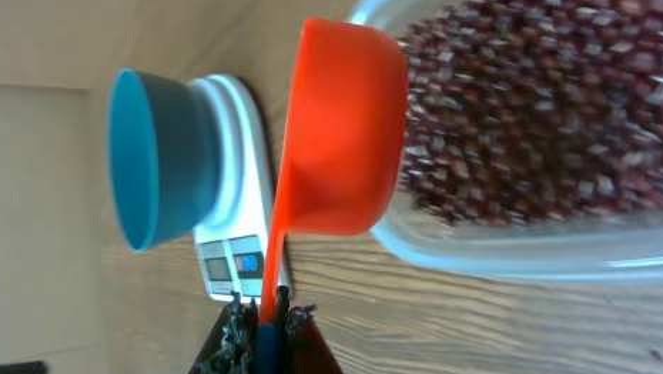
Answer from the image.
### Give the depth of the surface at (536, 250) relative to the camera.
Approximately 15.0cm

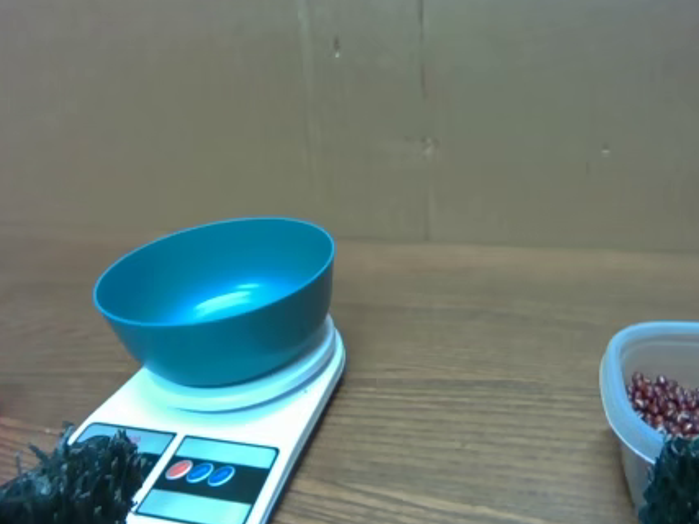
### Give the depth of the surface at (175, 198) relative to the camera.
Approximately 75.8cm

